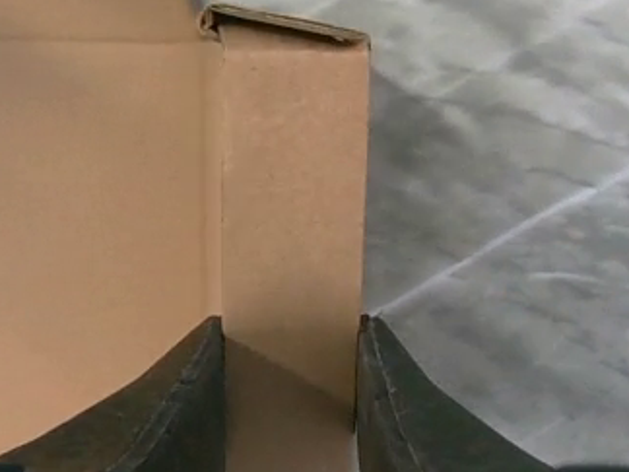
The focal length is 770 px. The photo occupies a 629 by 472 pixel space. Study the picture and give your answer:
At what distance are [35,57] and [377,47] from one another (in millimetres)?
91

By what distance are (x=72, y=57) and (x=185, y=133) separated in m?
0.036

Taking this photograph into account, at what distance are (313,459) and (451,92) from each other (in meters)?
0.101

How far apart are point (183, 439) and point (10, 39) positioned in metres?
0.149

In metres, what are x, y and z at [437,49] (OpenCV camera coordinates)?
(0.031, -0.047, 0.194)

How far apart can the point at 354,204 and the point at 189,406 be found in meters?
0.047

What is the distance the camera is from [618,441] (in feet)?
0.692

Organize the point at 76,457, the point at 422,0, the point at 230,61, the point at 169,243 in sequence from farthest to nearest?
the point at 169,243 → the point at 422,0 → the point at 230,61 → the point at 76,457

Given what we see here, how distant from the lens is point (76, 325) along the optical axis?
0.722 ft

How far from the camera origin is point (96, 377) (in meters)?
0.224

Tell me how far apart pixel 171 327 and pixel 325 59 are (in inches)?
4.72

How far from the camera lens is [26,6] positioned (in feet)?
0.671

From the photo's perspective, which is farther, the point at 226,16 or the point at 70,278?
the point at 70,278

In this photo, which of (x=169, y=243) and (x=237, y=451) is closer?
(x=237, y=451)

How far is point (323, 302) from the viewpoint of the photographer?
133 mm

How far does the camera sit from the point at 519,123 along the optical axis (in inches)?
7.65

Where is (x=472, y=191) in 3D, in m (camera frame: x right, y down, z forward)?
(0.042, -0.012, 0.201)

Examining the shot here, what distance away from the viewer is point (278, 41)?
122mm

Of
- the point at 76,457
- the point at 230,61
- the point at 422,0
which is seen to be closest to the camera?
the point at 76,457

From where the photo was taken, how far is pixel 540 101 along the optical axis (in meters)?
0.192

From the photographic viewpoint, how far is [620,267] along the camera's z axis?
0.198m

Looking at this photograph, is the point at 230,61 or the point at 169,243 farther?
the point at 169,243

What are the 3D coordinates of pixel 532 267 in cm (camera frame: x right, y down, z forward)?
(5.8, 0.8, 20.3)
